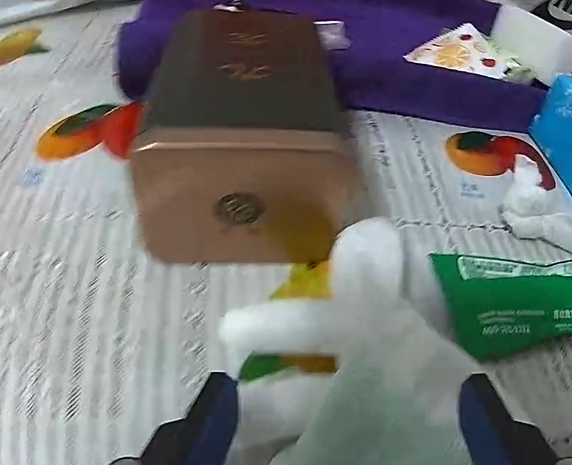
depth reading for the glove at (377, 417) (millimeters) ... 127
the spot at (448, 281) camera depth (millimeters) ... 187
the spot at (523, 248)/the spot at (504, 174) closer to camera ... spot at (523, 248)
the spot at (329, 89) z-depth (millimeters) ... 174
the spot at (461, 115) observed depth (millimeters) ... 277
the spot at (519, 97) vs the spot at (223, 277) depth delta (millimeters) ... 88
